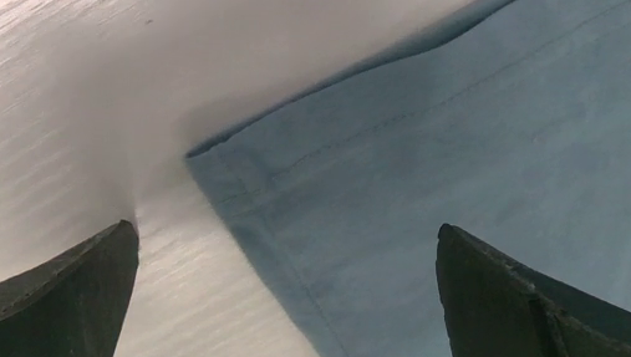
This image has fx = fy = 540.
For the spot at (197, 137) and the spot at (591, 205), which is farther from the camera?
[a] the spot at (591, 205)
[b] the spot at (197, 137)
[a] the spot at (591, 205)
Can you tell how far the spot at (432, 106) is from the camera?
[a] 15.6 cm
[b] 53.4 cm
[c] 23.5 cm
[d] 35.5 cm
[a] 15.6 cm
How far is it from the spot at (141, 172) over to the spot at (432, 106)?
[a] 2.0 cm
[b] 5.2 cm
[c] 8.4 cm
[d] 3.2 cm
[c] 8.4 cm
